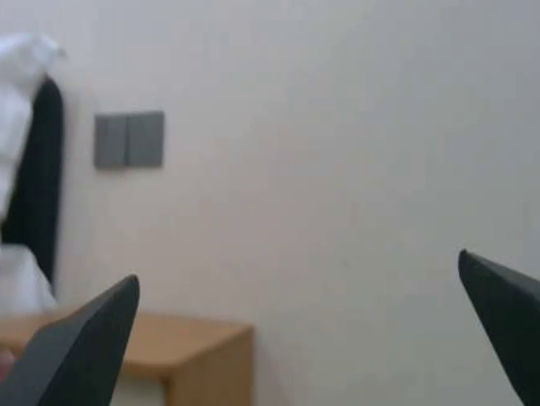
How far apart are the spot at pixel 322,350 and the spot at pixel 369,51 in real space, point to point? around 431 mm
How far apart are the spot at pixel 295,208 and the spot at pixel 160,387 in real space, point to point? around 395 mm
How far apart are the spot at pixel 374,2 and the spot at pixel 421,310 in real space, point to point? around 436 mm
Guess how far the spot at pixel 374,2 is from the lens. around 767 mm
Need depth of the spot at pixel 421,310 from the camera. around 700 mm
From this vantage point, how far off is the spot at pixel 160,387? around 456 mm
